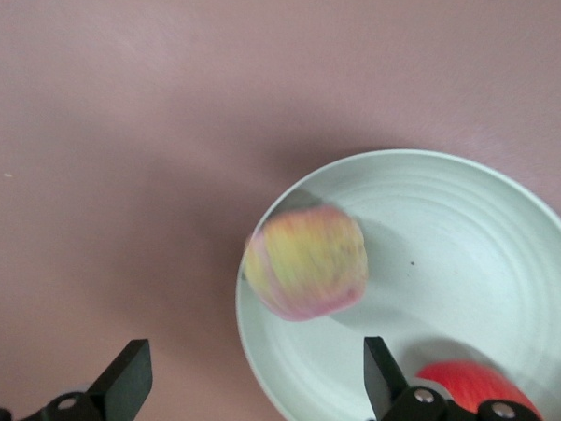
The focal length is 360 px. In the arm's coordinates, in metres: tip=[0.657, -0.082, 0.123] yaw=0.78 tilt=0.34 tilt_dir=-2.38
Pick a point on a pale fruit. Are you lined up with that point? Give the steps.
Pale fruit: at (306, 262)
Going straight down, the gripper lands at: (295, 300)
Error right in the picture: about 0.008 m
Error up in the picture: about 0.025 m
Picture right, in the arm's axes = (cos(yaw), sin(yaw)) = (cos(0.78), sin(0.78)) = (0.711, 0.703)
Picture up, in the arm's axes = (-sin(yaw), cos(yaw)) = (-0.703, 0.711)
Move = error right * picture right + error up * picture up = 0.008 * (0.711, 0.703) + 0.025 * (-0.703, 0.711) = (-0.012, 0.023) m
Goal = tip + move = (0.657, -0.082) + (-0.012, 0.023) = (0.645, -0.059) m
Length of the move = sqrt((-0.012)^2 + 0.023^2) = 0.026 m
Lined up (within 0.02 m)? 0.026 >= 0.02, so no
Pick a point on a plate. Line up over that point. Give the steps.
Plate: at (466, 239)
Going straight down, the gripper lands at: (295, 300)
Error right in the picture: about 0.100 m
Error up in the picture: about 0.033 m
Picture right, in the arm's axes = (cos(yaw), sin(yaw)) = (cos(0.78), sin(0.78)) = (0.711, 0.703)
Picture up, in the arm's axes = (-sin(yaw), cos(yaw)) = (-0.703, 0.711)
Move = error right * picture right + error up * picture up = 0.100 * (0.711, 0.703) + 0.033 * (-0.703, 0.711) = (0.048, 0.094) m
Goal = tip + move = (0.657, -0.082) + (0.048, 0.094) = (0.705, 0.012) m
Length of the move = sqrt(0.048^2 + 0.094^2) = 0.106 m
Lined up before moving (within 0.02 m)? 0.106 >= 0.02, so no
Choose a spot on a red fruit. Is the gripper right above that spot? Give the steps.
Red fruit: at (466, 388)
Going straight down, the gripper lands at: (295, 300)
Error right in the picture: about 0.097 m
Error up in the picture: about -0.043 m
Picture right, in the arm's axes = (cos(yaw), sin(yaw)) = (cos(0.78), sin(0.78)) = (0.711, 0.703)
Picture up, in the arm's axes = (-sin(yaw), cos(yaw)) = (-0.703, 0.711)
Move = error right * picture right + error up * picture up = 0.097 * (0.711, 0.703) + (-0.043) * (-0.703, 0.711) = (0.099, 0.038) m
Goal = tip + move = (0.657, -0.082) + (0.099, 0.038) = (0.756, -0.044) m
Length of the move = sqrt(0.099^2 + 0.038^2) = 0.106 m
Lined up (within 0.02 m)? 0.106 >= 0.02, so no
